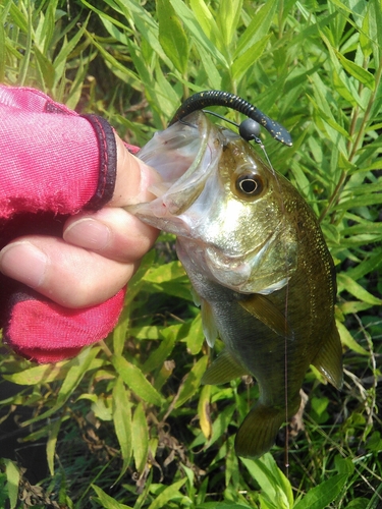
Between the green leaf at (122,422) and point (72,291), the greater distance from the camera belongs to the green leaf at (122,422).
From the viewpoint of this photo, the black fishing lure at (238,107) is 361 millimetres away.
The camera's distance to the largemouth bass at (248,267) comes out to 400 millimetres.
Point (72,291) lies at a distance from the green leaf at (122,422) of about 156 millimetres.
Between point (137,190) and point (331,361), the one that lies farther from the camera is point (331,361).
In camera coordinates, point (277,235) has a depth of 400 millimetres.
